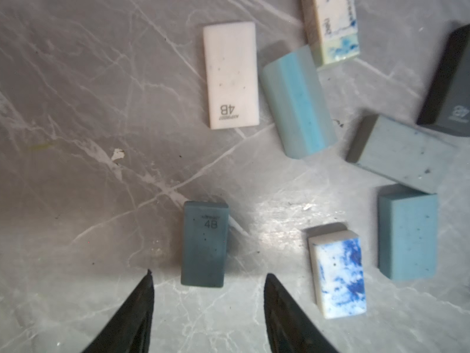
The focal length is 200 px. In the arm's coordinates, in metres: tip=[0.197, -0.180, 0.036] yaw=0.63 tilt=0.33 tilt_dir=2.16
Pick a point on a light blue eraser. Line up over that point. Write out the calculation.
Light blue eraser: at (290, 77)
Going straight down, the gripper lands at: (210, 266)
Error right in the picture ≈ 0.037 m
Error up in the picture ≈ 0.091 m
Picture right, in the arm's axes = (cos(yaw), sin(yaw)) = (cos(0.63), sin(0.63)) = (0.808, 0.589)
Picture up, in the arm's axes = (-sin(yaw), cos(yaw)) = (-0.589, 0.808)
Move = error right × picture right + error up × picture up = 0.037 × (0.808, 0.589) + 0.091 × (-0.589, 0.808) = (-0.024, 0.095) m
Goal = tip + move = (0.197, -0.180) + (-0.024, 0.095) = (0.173, -0.085) m
Length of the move = √((-0.024)² + 0.095²) = 0.098 m
Lined up to begin with (within 0.02 m)? 0.098 ≥ 0.02, so no
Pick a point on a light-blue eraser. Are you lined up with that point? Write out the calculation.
Light-blue eraser: at (407, 212)
Going straight down, the gripper lands at: (210, 266)
Error right in the picture ≈ 0.103 m
Error up in the picture ≈ 0.030 m
Picture right, in the arm's axes = (cos(yaw), sin(yaw)) = (cos(0.63), sin(0.63)) = (0.808, 0.589)
Picture up, in the arm's axes = (-sin(yaw), cos(yaw)) = (-0.589, 0.808)
Move = error right × picture right + error up × picture up = 0.103 × (0.808, 0.589) + 0.030 × (-0.589, 0.808) = (0.066, 0.085) m
Goal = tip + move = (0.197, -0.180) + (0.066, 0.085) = (0.263, -0.095) m
Length of the move = √(0.066² + 0.085²) = 0.108 m
Lined up (within 0.02 m)? 0.108 ≥ 0.02, so no
